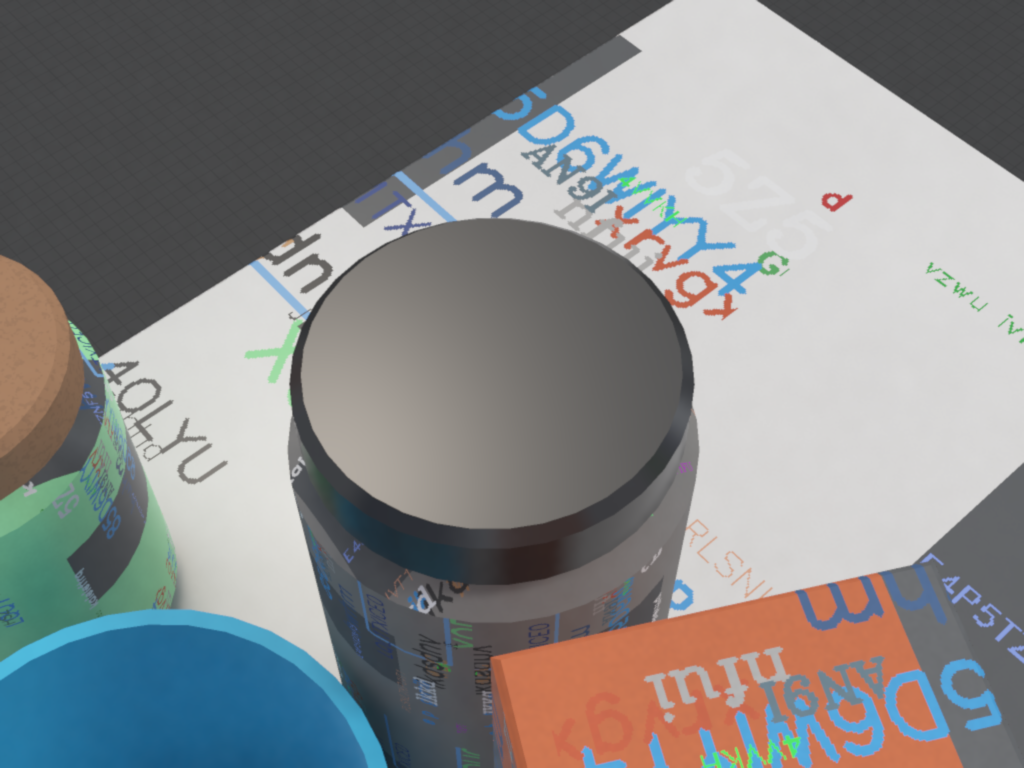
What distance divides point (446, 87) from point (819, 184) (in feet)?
3.117

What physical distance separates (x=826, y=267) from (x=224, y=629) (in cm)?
22.7

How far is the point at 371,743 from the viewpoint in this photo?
23.8 centimetres

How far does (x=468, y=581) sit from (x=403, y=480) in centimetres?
1.8

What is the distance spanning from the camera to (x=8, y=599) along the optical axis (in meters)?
0.285

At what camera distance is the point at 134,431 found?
0.377 metres

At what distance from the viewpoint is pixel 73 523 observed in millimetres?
282

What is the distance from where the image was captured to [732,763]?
125 mm

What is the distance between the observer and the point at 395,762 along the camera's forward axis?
0.902ft

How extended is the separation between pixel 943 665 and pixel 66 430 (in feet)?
0.625

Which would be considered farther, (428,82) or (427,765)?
(428,82)

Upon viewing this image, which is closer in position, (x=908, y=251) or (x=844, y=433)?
(x=844, y=433)

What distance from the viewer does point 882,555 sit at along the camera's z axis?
355mm

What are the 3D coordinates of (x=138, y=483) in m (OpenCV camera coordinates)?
(-0.082, 0.022, 0.311)

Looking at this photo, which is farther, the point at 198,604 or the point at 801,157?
the point at 801,157

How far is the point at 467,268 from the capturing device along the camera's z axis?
221 millimetres

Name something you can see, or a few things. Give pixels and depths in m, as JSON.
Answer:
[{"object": "jar", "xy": [485, 465], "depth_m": 0.200}]

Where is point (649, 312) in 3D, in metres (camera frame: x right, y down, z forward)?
(0.021, -0.011, 0.216)
